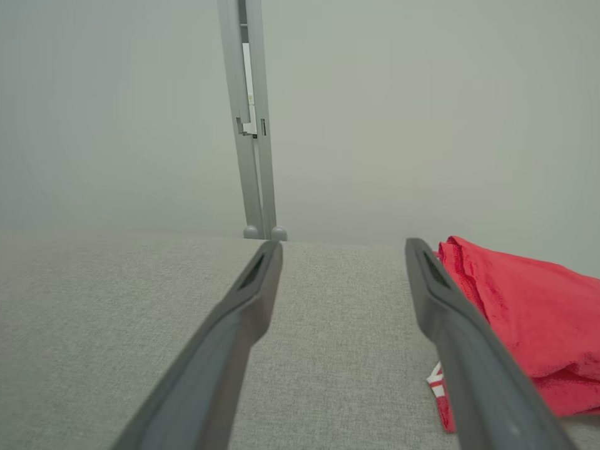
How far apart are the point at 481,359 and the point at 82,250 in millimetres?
532

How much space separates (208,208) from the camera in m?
0.816

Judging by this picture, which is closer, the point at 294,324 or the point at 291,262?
the point at 294,324

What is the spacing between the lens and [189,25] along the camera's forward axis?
2.075 ft

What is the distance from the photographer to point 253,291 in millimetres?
89

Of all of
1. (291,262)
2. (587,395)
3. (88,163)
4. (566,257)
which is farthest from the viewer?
(88,163)

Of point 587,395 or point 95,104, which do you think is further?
point 95,104

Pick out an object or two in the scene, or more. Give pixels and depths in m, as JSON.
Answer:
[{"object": "red cloth", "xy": [569, 331], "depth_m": 0.210}]

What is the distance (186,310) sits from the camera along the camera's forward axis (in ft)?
1.093

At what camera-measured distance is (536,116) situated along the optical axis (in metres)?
0.576

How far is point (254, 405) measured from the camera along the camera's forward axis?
23.7 centimetres

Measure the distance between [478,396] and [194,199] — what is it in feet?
2.685

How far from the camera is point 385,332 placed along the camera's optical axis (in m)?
0.293

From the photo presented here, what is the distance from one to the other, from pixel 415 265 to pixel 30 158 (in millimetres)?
1069

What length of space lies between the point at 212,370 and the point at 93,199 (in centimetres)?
96.6

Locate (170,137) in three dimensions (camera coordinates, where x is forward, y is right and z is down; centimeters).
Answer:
(74.8, -30.0, -20.5)

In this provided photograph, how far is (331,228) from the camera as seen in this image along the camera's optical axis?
778 millimetres

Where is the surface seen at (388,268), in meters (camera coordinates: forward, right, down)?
(0.399, 0.117, 0.057)
